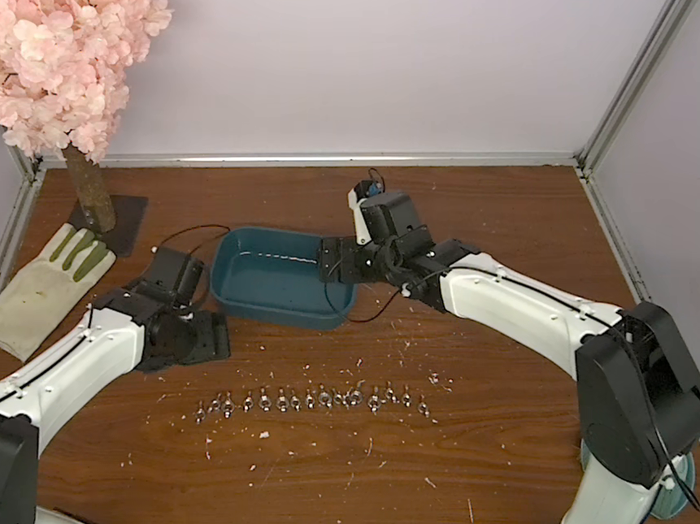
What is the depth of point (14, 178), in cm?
125.8
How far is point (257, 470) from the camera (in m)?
0.844
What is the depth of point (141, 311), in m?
0.633
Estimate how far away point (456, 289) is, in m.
0.632
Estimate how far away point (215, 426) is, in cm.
88.4
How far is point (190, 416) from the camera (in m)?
0.896
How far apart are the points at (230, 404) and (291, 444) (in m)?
0.108
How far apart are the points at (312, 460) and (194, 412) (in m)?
0.190
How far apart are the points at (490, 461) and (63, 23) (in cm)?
81.1
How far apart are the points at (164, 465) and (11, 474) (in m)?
0.461
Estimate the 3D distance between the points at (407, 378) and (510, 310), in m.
0.389
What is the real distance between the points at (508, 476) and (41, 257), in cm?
85.4
